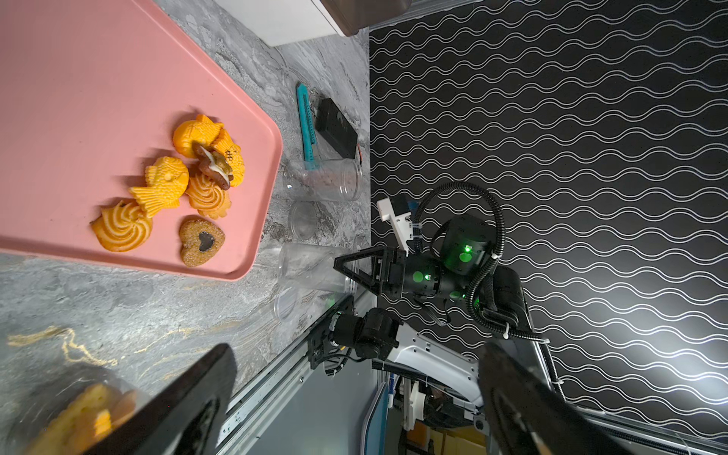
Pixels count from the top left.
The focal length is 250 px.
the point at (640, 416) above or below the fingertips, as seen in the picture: below
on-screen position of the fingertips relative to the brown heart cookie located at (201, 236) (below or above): below
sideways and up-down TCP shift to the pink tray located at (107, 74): left: 0.21 m, then up: 0.09 m
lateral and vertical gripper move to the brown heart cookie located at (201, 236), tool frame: left: 0.17 m, then down: 0.06 m
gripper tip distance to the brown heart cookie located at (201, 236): 0.26 m
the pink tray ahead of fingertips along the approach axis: 0.18 m
